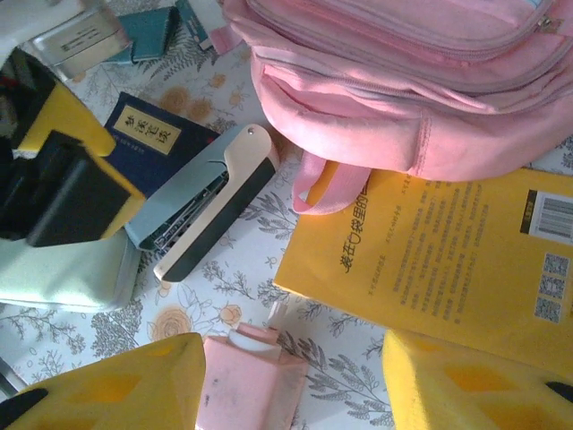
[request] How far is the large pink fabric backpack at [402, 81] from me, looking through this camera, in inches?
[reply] 8.8 inches
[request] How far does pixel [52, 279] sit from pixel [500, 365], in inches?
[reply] 13.5 inches
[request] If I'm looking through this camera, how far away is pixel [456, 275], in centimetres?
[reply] 23.9 centimetres
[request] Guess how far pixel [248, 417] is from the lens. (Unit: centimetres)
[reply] 19.0 centimetres
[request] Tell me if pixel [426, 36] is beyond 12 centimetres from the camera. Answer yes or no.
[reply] yes
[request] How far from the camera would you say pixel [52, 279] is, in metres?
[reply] 0.302 metres
